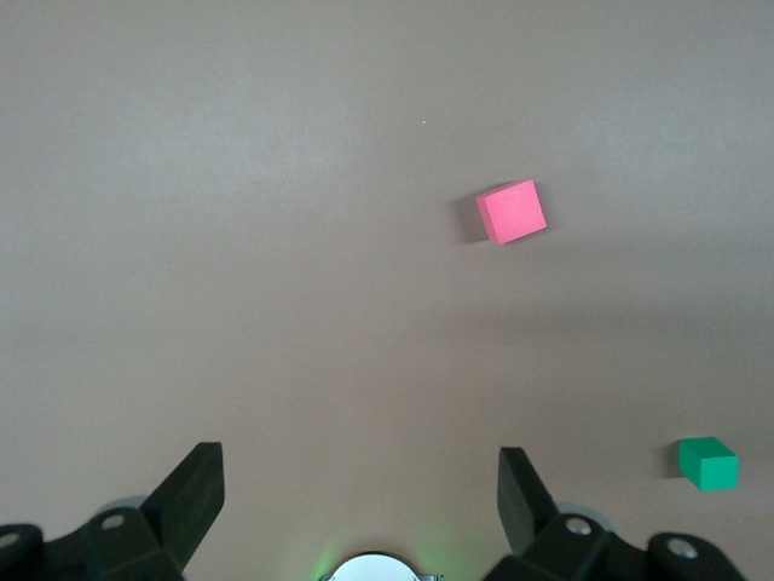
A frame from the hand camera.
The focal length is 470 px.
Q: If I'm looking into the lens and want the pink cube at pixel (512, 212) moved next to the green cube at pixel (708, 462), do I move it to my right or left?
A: left
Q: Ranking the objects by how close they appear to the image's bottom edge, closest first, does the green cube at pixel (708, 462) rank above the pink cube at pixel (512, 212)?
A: yes
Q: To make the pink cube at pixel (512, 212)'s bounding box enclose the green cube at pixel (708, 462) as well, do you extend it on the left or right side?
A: right
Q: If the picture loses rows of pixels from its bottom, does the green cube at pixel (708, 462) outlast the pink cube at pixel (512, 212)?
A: no
